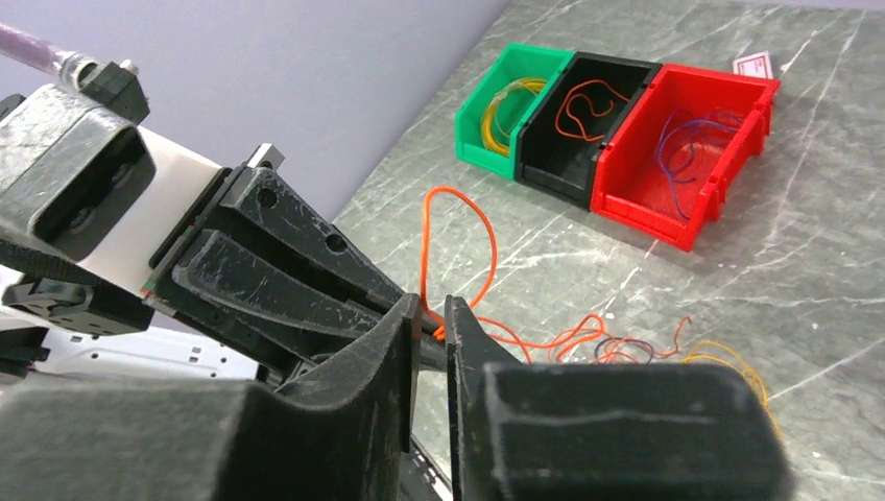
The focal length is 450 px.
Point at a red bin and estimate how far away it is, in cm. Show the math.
Pixel: (646, 208)
Endpoints: (632, 227), (732, 74)
Apparent size = √((732 − 632)² + (227 − 74)²) = 183 px
Real size ≈ 18.4 cm
Distance = focal length × real size ÷ apparent size = 450 × 18.4 ÷ 183 = 45.2 cm
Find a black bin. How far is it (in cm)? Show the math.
Pixel: (559, 177)
Endpoints: (544, 191), (611, 57)
Apparent size = √((611 − 544)² + (191 − 57)²) = 150 px
Real size ≈ 18.4 cm
Distance = focal length × real size ÷ apparent size = 450 × 18.4 ÷ 150 = 55.2 cm
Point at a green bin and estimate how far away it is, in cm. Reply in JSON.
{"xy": [485, 147], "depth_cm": 67.1}
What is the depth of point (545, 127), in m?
0.593
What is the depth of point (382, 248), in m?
0.728
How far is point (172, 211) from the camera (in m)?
0.170
